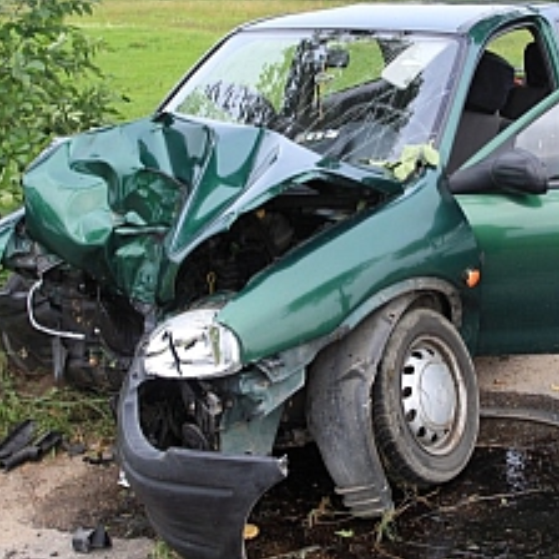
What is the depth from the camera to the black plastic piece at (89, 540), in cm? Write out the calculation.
Edge pixels: (71, 544), (110, 535)
True span across the view ≈ 14.6 cm
Apparent span = sqrt((110 - 71)^2 + (544 - 535)^2) = 40 px
Focal length ≈ 1000 px
Distance from the camera = focal length * true span / apparent span = 1000 * 14.6 / 40 = 365.0 cm
